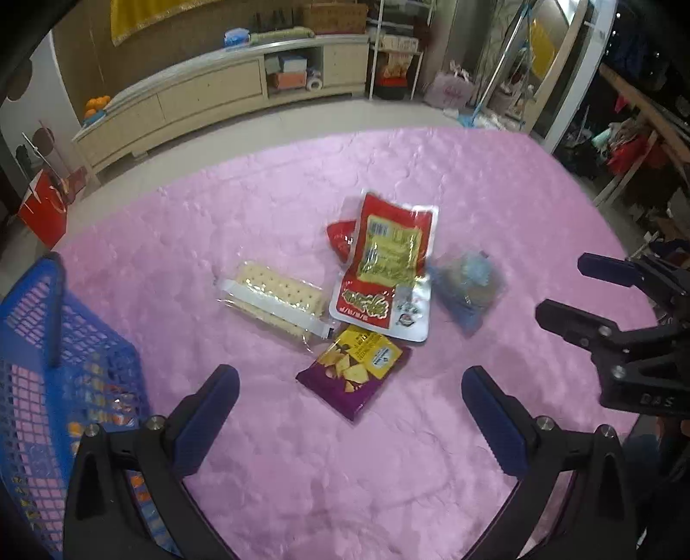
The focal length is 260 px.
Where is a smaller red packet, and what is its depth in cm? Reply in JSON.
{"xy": [340, 234], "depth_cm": 24.3}
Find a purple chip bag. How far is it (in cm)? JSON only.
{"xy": [356, 377], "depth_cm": 18.8}
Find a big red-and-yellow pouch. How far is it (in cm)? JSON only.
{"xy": [385, 267], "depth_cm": 22.9}
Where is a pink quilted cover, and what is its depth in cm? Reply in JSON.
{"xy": [388, 473], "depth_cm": 16.1}
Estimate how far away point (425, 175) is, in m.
0.311
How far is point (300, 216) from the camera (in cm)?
26.5
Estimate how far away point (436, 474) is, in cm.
16.1
